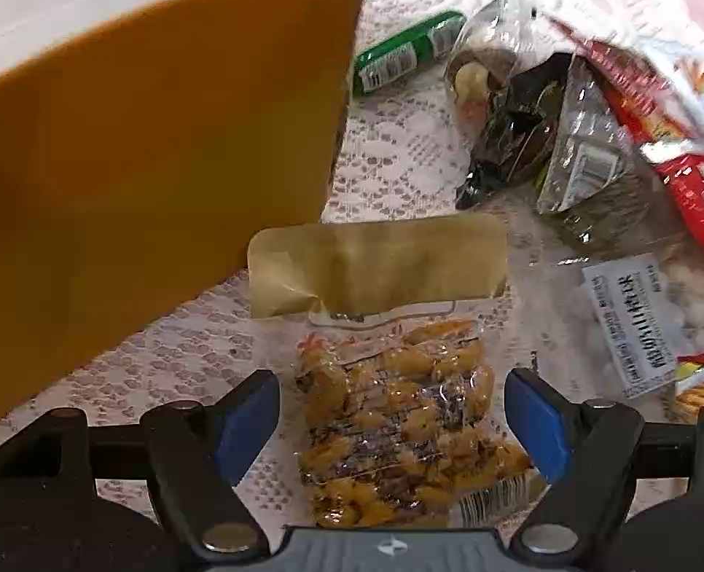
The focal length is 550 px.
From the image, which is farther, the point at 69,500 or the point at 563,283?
the point at 563,283

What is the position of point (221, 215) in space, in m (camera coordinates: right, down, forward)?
(-0.039, -0.021, 0.157)

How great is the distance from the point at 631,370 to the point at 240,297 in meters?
0.145

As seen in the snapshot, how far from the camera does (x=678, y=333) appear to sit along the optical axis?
7.58 inches

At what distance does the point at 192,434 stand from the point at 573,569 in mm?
66

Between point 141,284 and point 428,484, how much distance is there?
0.102 metres

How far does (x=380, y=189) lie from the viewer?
0.216m

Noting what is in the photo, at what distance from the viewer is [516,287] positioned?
200 mm

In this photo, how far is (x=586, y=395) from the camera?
184 mm

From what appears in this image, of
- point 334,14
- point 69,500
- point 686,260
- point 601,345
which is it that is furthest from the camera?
point 686,260

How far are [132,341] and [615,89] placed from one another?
201mm

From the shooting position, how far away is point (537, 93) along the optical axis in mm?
191

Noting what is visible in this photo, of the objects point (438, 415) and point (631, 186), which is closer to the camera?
point (438, 415)

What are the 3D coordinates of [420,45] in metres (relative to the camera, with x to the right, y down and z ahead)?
(0.031, -0.113, 0.237)

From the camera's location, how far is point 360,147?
0.224 metres

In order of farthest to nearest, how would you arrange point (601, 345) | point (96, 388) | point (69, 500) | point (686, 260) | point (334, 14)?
1. point (686, 260)
2. point (601, 345)
3. point (96, 388)
4. point (334, 14)
5. point (69, 500)

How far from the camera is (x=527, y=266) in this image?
0.674 ft

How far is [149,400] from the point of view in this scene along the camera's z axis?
17.0 centimetres

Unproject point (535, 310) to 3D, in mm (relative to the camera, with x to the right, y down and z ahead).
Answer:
(69, 10, 197)

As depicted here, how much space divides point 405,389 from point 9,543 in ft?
0.369

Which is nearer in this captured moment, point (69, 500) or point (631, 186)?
point (69, 500)

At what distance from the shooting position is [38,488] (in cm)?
6.6

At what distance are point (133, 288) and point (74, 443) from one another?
3.24 inches
